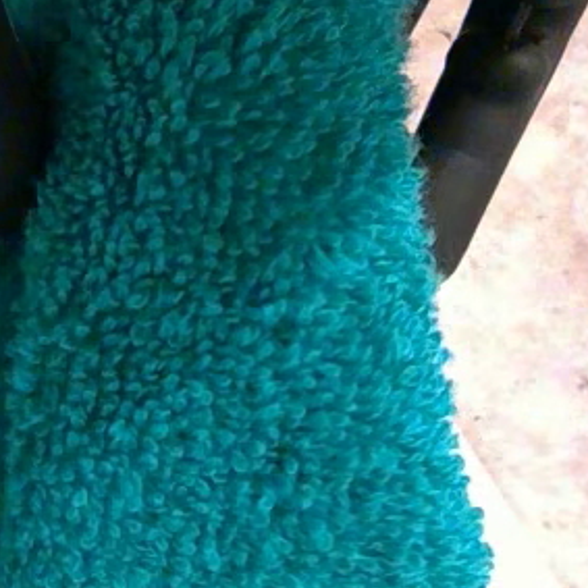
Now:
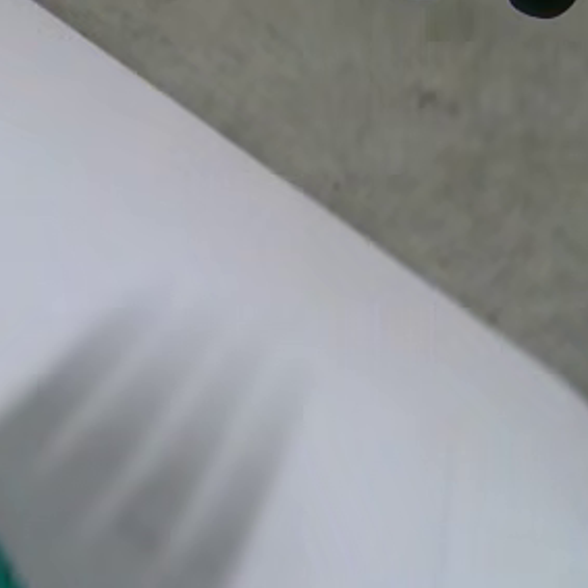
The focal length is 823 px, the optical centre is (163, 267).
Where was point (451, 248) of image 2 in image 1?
[559, 516]
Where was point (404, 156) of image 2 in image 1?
[548, 421]
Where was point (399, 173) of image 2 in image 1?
[538, 433]
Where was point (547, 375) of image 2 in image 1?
out of view
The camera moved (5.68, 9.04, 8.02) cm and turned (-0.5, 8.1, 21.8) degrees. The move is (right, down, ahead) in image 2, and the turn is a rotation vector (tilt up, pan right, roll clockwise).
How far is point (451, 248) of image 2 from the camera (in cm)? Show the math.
Same point in image 1: (559, 516)
Lens distortion: small
Without the rotation = (559, 516) rotated by (0.5, -8.1, -21.8) degrees = (483, 360)
Shift in y = 360 - 248 = 112 px
Pixels from centre = 360 - 267 = 93 px
Depth = (focal length * move down - pixels from centre * move ahead) / shift = (823 * 9.04 - 93 * 8.02) / 112 = (7439.92 - 745.86) / 112 = 6694.06 / 112 = 59.8 cm
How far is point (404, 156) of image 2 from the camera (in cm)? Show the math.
Same point in image 1: (548, 421)
Lens distortion: small
Without the rotation = (548, 421) rotated by (0.5, -8.1, -21.8) degrees = (442, 281)
Shift in y = 281 - 156 = 125 px
Pixels from centre = 281 - 267 = 14 px
Depth = (focal length * move down - pixels from centre * move ahead) / shift = (823 * 9.04 - 14 * 8.02) / 125 = (7439.92 - 112.28) / 125 = 7327.64 / 125 = 58.6 cm
